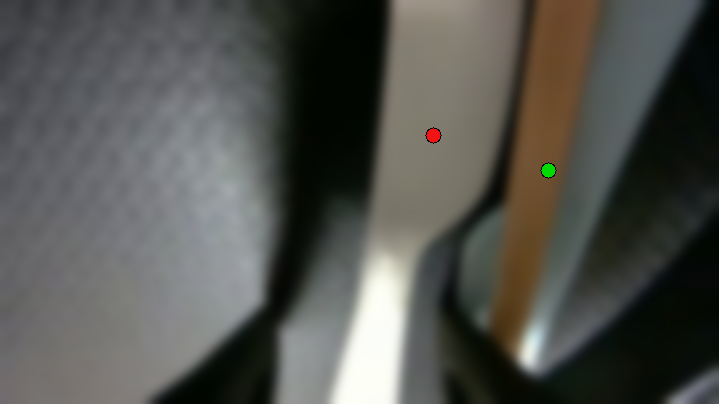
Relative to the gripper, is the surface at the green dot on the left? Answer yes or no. No
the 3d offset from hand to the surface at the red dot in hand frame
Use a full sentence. Getting the fingertips onto the surface at the red dot requires moving 1 inch right, 2 inches up and 0 inches back.
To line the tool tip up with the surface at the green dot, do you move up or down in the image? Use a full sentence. Pointing the TCP at the surface at the green dot means moving it in the image up.
